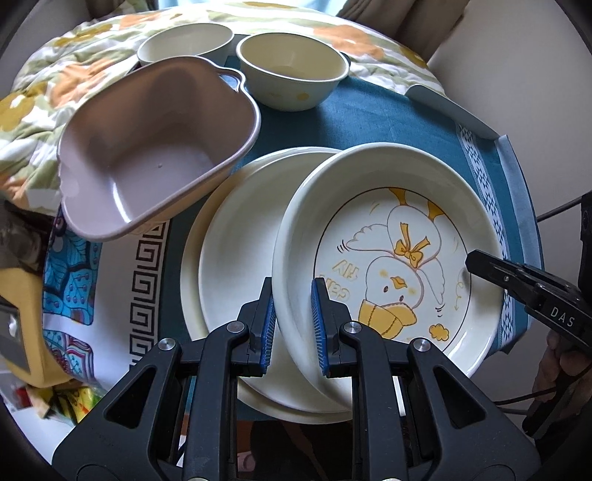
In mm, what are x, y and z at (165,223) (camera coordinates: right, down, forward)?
(-101, -2, 157)

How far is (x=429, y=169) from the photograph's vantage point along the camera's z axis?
149 mm

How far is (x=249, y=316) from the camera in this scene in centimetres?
8.8

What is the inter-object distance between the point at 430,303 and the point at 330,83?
0.196 m

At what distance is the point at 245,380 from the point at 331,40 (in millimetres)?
951

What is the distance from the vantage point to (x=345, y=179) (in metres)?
0.142

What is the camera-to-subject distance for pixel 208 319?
0.112 meters

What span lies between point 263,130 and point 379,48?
89.0 cm

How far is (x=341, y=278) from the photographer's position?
0.437 feet

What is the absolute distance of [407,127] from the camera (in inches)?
10.48

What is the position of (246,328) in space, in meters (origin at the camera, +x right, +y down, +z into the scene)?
(-0.018, 0.038, 0.077)

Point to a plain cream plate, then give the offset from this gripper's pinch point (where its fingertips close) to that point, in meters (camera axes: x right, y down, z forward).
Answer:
[229, 266], offset (-0.039, -0.011, -0.001)

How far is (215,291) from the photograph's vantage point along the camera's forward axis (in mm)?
120

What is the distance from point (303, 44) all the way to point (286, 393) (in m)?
0.321

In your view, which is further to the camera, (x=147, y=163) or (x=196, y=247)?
(x=147, y=163)

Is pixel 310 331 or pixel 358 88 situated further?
pixel 358 88

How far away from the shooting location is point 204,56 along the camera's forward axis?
6.30 inches

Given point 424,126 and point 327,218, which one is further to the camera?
point 424,126
